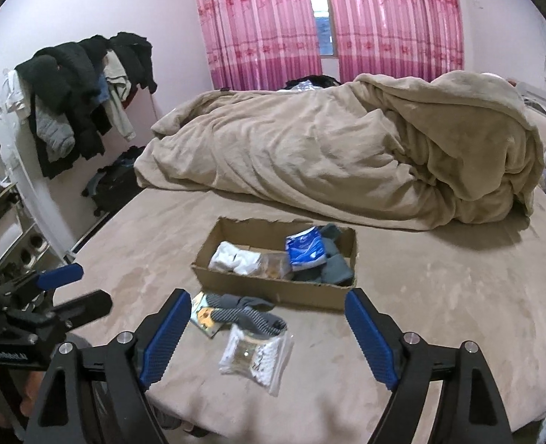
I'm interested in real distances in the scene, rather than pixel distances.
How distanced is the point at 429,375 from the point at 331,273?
28.0 cm

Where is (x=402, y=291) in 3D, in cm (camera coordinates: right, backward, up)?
(22.0, -33.6, -11.7)

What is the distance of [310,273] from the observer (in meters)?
0.348

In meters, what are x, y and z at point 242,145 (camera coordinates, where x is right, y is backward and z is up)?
(-0.076, -0.549, 0.190)

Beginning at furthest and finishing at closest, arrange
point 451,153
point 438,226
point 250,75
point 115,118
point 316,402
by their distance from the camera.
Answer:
point 250,75, point 115,118, point 438,226, point 451,153, point 316,402

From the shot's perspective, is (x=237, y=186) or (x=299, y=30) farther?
(x=299, y=30)

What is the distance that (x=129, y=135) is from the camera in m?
1.344

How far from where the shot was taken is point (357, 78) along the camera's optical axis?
539 mm

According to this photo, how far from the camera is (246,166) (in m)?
0.549

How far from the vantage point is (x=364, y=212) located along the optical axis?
46.7 centimetres

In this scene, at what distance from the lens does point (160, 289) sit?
0.388 m

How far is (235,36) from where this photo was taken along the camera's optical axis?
2.090 metres

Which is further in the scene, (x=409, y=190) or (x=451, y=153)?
(x=409, y=190)

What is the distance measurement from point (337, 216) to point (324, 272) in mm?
184

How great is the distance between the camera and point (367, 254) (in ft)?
1.354

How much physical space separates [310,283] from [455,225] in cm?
43.6

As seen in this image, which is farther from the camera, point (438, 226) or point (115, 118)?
point (115, 118)

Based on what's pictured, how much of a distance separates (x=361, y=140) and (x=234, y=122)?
1.212 feet

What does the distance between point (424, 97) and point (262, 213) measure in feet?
1.416

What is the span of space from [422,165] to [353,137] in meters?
0.177

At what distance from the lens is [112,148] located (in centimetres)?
146.3

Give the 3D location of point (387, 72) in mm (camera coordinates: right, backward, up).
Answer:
(1281, -1942, 1666)

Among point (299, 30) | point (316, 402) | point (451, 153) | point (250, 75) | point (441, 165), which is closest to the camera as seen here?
point (316, 402)
